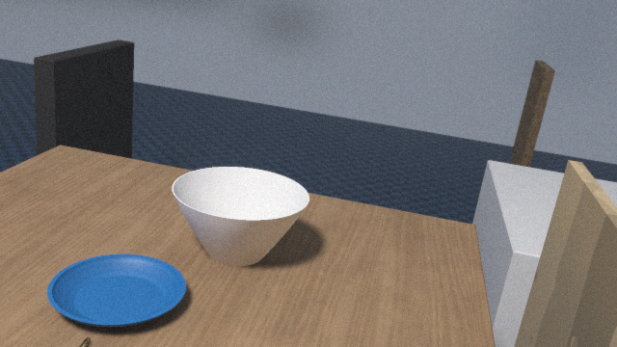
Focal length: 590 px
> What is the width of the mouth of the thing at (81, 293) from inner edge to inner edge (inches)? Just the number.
5.1
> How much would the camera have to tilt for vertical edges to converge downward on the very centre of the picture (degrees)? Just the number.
70
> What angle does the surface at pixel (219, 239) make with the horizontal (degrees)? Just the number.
60
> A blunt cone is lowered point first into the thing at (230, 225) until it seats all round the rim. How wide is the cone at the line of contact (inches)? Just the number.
6.5
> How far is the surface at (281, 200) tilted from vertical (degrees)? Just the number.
29
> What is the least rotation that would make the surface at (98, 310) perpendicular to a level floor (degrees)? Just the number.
90
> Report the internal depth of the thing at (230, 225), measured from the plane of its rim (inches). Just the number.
3.1
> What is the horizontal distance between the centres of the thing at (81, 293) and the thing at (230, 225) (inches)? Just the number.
6.9
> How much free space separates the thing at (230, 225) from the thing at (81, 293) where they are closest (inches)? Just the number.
2.0
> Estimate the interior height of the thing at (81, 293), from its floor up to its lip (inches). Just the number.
0.6
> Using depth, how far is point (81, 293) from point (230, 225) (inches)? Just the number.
6.8
